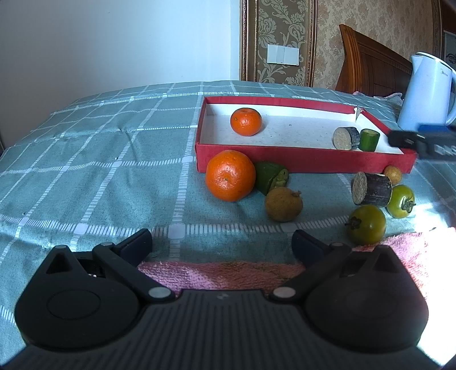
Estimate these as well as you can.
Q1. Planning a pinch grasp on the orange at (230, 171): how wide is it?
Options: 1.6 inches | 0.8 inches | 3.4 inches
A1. 1.6 inches

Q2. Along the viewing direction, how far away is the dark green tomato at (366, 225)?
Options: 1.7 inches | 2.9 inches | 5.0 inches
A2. 5.0 inches

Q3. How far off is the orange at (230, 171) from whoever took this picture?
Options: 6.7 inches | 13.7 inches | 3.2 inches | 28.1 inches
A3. 6.7 inches

